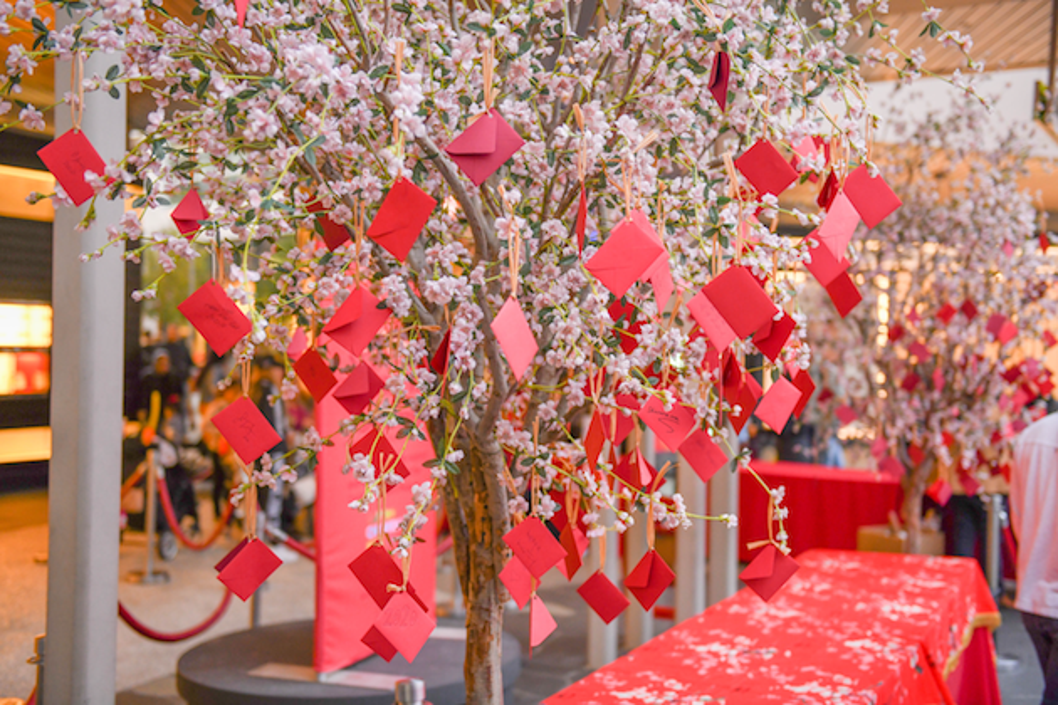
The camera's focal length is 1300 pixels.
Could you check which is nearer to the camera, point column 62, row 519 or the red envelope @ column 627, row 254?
red envelope @ column 627, row 254
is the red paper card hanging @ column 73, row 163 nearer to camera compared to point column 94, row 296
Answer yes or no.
yes
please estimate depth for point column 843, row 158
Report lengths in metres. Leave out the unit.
2.031
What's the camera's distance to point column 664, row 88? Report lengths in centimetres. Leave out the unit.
202.1
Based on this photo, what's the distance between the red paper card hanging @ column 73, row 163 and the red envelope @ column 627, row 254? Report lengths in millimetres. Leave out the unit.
809
